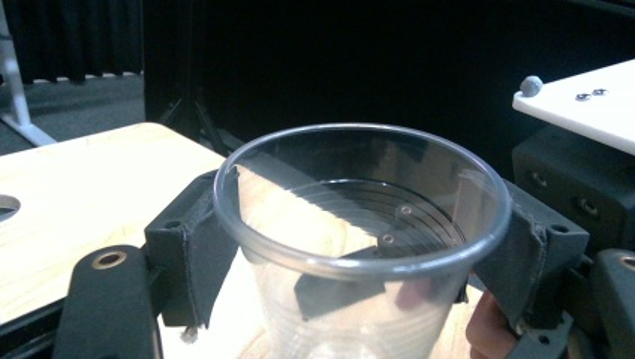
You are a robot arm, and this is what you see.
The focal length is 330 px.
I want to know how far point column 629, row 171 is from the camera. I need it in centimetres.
10.6cm
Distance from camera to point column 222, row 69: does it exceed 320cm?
no
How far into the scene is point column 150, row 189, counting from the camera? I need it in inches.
15.0in
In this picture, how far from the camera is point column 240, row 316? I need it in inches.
10.7in
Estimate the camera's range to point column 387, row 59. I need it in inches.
35.1in
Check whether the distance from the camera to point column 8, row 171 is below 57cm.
yes
